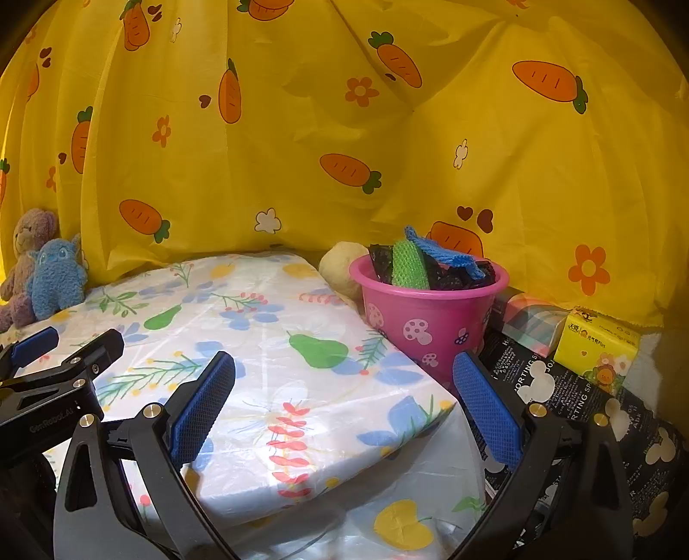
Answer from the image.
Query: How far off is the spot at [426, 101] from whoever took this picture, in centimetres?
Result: I'd say 54.1 cm.
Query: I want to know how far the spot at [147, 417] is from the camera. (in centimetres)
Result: Looks like 5.8 cm.
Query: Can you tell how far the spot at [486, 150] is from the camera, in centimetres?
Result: Roughly 42.8 cm from the viewpoint.
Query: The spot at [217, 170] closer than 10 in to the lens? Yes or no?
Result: No
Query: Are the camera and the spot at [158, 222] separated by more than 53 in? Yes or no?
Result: No
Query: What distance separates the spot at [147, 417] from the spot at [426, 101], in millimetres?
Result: I'd say 748 mm.
